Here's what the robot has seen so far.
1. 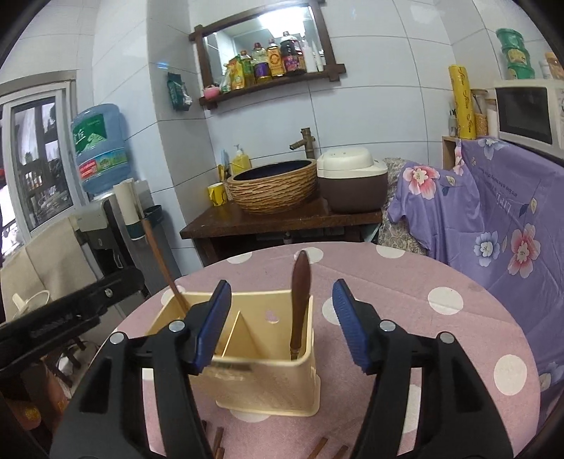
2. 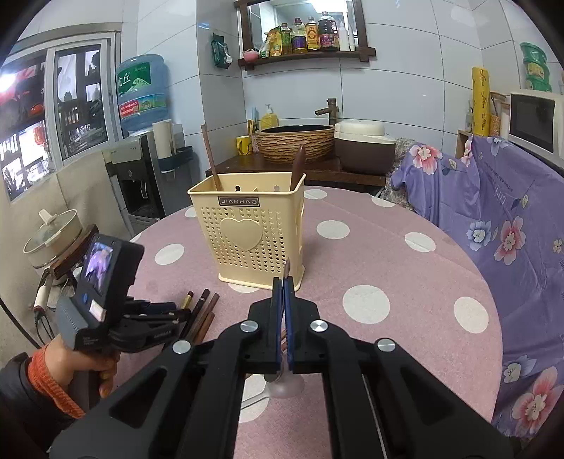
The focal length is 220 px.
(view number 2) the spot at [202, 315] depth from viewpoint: 0.275 meters
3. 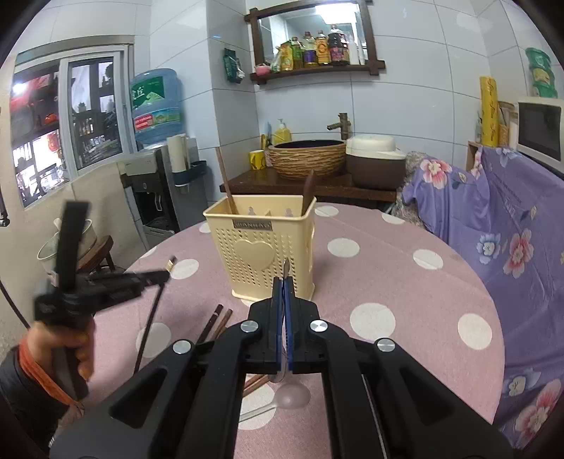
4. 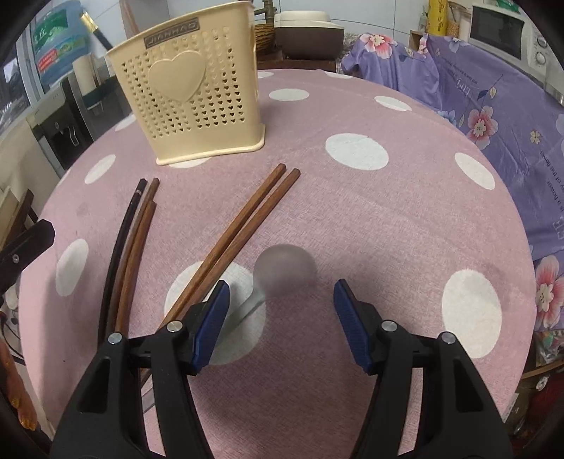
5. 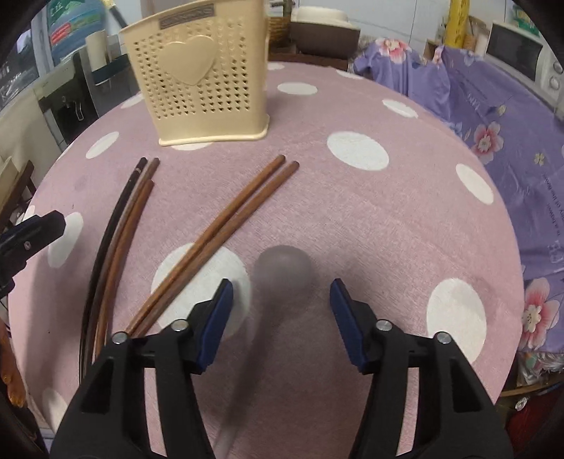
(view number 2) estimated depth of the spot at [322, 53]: 0.812 meters
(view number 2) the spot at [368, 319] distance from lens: 0.247 meters
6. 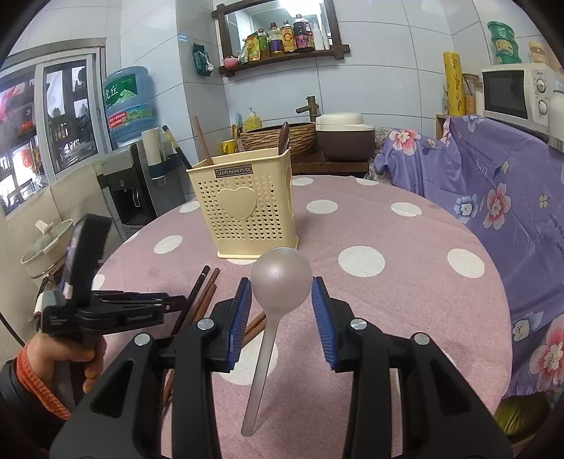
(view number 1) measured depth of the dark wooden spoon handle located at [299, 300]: 0.161 meters
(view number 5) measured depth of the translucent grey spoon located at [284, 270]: 0.134 meters
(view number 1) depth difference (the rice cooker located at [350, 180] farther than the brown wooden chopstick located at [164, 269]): 0.401 meters
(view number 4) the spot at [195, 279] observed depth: 0.131 meters
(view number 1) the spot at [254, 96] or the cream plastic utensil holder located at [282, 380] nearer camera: The cream plastic utensil holder located at [282, 380]
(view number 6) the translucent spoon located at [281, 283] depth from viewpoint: 0.125 meters
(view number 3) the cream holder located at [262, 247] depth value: 0.272 meters
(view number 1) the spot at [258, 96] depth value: 0.967 meters
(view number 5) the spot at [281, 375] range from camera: 0.098 meters
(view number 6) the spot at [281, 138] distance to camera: 0.289 meters
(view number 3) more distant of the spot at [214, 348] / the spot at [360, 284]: The spot at [360, 284]
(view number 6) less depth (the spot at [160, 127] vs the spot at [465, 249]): The spot at [465, 249]
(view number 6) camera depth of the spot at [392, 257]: 0.287 meters
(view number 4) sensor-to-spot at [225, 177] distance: 0.195 meters
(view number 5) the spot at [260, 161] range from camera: 0.194 meters
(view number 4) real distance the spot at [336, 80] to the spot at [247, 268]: 0.438 meters
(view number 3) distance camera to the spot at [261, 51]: 0.988 meters
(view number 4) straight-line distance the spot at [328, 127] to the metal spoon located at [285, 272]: 0.191 meters
